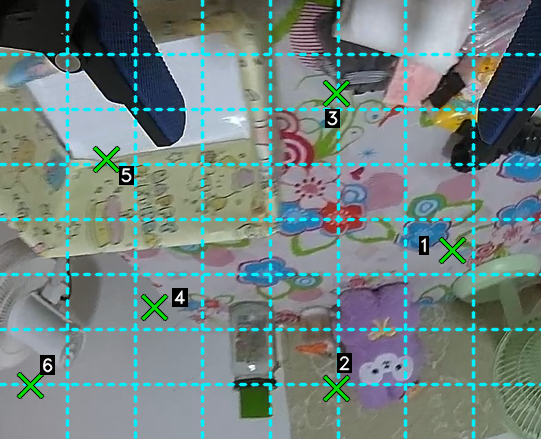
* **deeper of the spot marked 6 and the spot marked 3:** spot marked 6
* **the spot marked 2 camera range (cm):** 64.3
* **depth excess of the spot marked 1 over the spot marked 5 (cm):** 19.8
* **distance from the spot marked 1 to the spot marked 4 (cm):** 61.8
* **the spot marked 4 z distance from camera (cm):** 80.0
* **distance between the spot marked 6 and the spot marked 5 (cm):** 78.9
